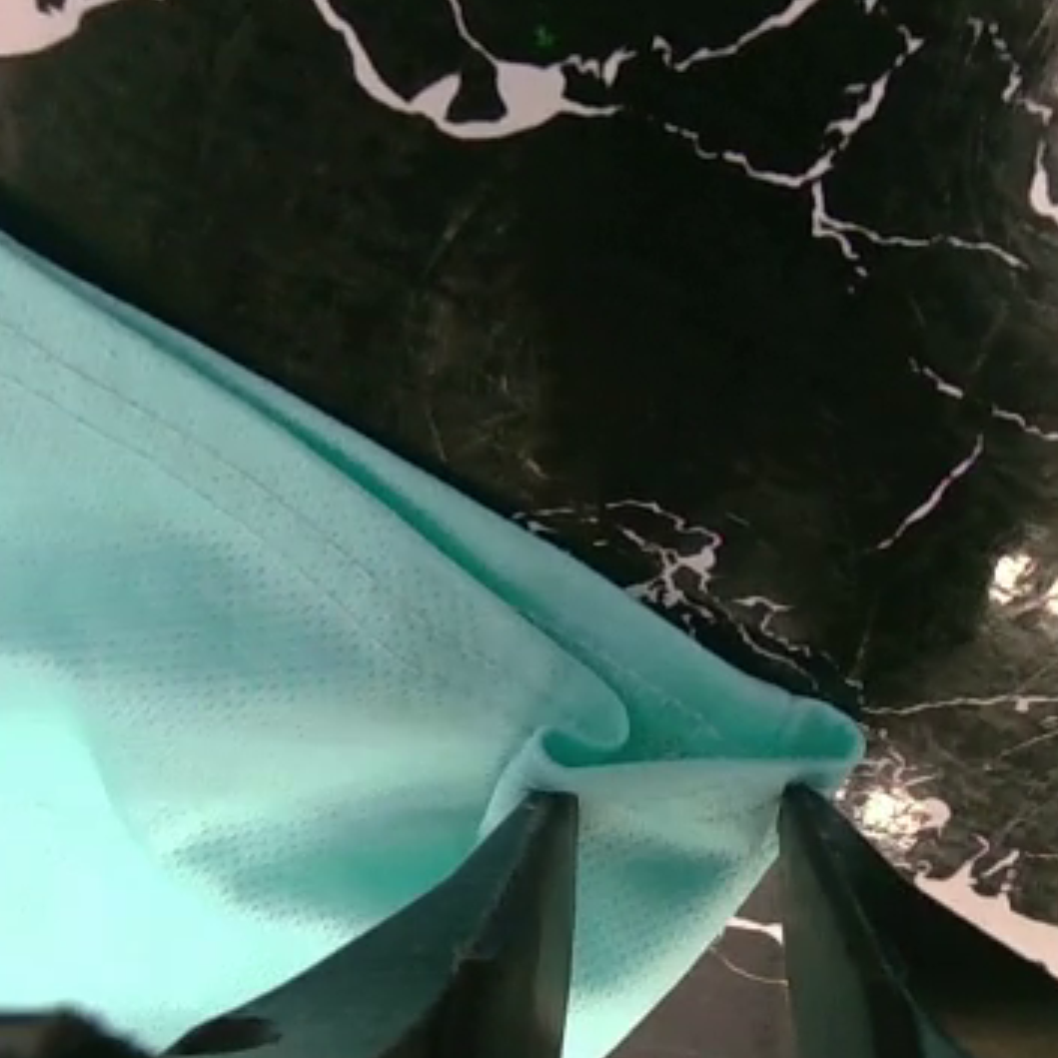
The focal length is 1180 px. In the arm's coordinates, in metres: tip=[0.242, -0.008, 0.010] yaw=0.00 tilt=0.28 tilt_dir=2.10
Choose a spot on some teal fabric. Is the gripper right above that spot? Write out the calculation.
Teal fabric: at (127, 681)
Spot straight below the gripper: (675, 819)
Error right in the picture ≈ -0.066 m
Error up in the picture ≈ 0.021 m
Picture right, in the arm's axes = (cos(yaw), sin(yaw)) = (cos(0.00), sin(0.00)) = (1.000, 0.000)
Picture up, in the arm's axes = (-sin(yaw), cos(yaw)) = (0.000, 1.000)
Move = error right × picture right + error up × picture up = -0.066 × (1.000, 0.000) + 0.021 × (0.000, 1.000) = (-0.066, 0.021) m
Goal = tip + move = (0.242, -0.008) + (-0.066, 0.021) = (0.176, 0.013) m
Length of the move = √((-0.066)² + 0.021²) = 0.069 m
Lined up (within 0.02 m)? 0.069 ≥ 0.02, so no
